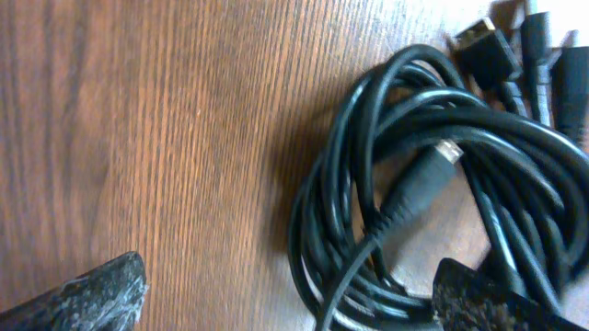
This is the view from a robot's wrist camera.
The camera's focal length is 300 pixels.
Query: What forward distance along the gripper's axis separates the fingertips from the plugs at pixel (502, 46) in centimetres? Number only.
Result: 5.3
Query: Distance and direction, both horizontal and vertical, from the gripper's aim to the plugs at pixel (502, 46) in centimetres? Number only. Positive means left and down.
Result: [-8.1, -6.3]
